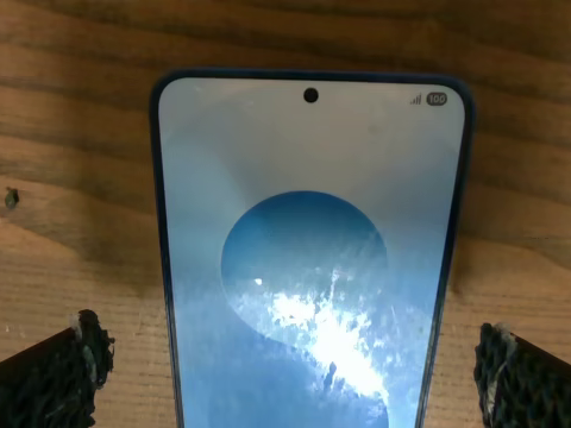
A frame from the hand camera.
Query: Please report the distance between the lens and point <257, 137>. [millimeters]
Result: Maybe 98 mm.
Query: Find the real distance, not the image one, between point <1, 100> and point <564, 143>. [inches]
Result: The distance is about 5.7 in.
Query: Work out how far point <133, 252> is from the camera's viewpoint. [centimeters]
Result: About 11.1 cm from the camera.
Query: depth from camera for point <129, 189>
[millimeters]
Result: About 105 mm.
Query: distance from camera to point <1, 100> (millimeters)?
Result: Roughly 99 mm.
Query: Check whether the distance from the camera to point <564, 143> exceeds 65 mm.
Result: yes
